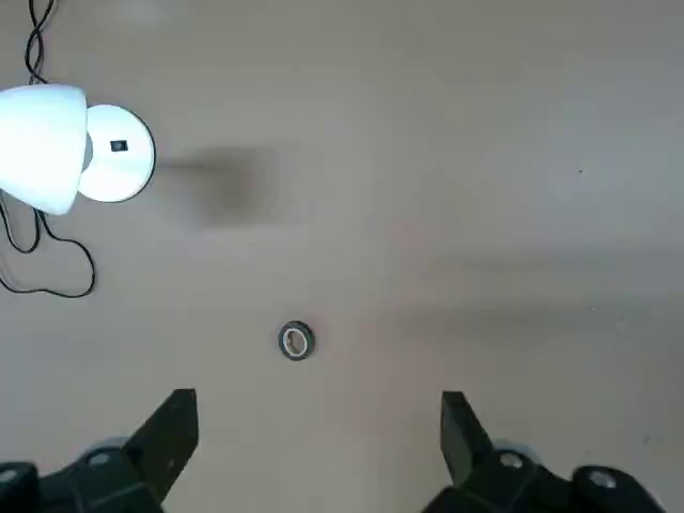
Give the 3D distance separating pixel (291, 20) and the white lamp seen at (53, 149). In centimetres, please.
approximately 38.2 cm

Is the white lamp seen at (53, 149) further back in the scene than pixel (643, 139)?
no

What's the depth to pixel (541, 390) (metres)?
approximately 0.595 m

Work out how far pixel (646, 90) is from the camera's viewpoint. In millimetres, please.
approximately 547 mm

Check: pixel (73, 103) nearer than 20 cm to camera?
no

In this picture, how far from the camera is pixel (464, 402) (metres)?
approximately 0.131 m

